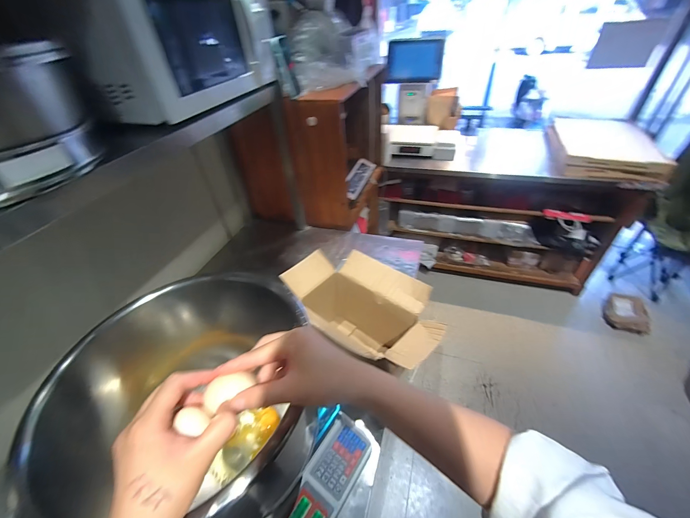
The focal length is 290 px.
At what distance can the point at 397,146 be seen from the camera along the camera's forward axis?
4.989ft

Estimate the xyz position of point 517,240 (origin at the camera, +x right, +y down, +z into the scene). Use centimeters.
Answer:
(94.9, -10.2, 161.0)

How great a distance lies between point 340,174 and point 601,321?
156.3 cm

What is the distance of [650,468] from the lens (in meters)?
1.11

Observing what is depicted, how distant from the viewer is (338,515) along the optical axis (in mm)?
538

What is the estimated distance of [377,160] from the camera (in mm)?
1468

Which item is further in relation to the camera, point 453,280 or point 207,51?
point 453,280

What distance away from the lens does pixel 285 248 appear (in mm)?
1143

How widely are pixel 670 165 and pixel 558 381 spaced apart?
3.249 ft

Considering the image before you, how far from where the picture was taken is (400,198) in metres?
1.69

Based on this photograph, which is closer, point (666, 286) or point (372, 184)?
point (372, 184)

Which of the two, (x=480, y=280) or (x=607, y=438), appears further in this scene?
(x=480, y=280)

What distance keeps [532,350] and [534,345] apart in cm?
2.7

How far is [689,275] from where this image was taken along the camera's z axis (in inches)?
58.90

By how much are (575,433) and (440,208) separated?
121.0 centimetres

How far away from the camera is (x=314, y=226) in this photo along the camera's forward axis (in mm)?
1208

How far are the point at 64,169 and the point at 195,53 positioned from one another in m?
0.35

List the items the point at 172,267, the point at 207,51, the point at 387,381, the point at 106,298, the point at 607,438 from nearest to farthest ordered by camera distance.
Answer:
1. the point at 387,381
2. the point at 207,51
3. the point at 106,298
4. the point at 172,267
5. the point at 607,438

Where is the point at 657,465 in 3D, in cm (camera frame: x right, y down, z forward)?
(117.8, 77.5, 110.6)

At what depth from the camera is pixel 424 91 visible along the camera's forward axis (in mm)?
1573

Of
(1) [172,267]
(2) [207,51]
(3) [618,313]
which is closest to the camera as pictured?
(2) [207,51]

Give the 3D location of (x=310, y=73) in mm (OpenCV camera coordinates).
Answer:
(-111, -595, 939)

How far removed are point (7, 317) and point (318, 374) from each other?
0.67m
